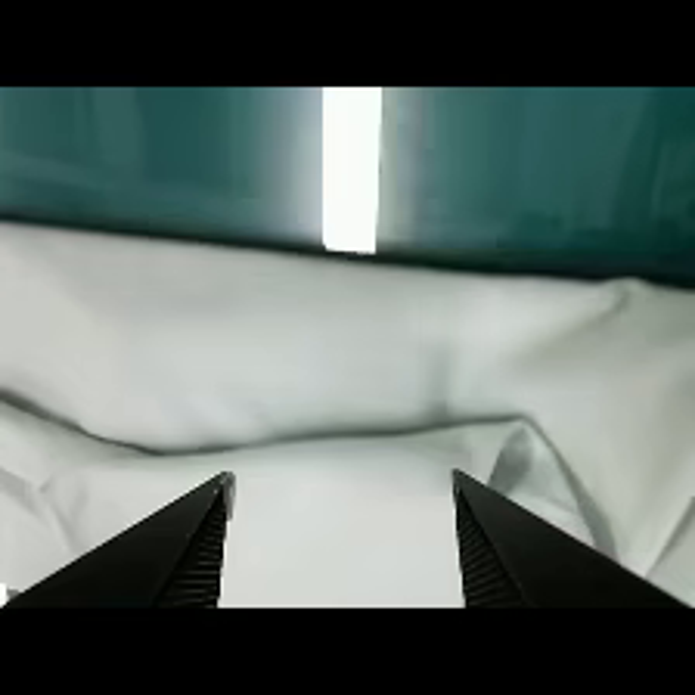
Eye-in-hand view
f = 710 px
Input: For the spot at pixel (203, 373) and the spot at pixel (364, 119), whose distance to the camera is larger?
Output: the spot at pixel (203, 373)
Input: Pick the nearer of the spot at pixel (181, 138) and the spot at pixel (501, 541).
Output: the spot at pixel (501, 541)
Input: What depth does the camera see the spot at pixel (255, 547) at?
Output: 34.9 cm
Input: Let me know the depth of the spot at pixel (603, 435).
Output: 26.0 cm
Input: The spot at pixel (414, 218) — depth?
Output: 25.6 cm
Input: Quick check: how far is the spot at pixel (181, 138) from the spot at pixel (501, 541)?
Output: 21.5 cm
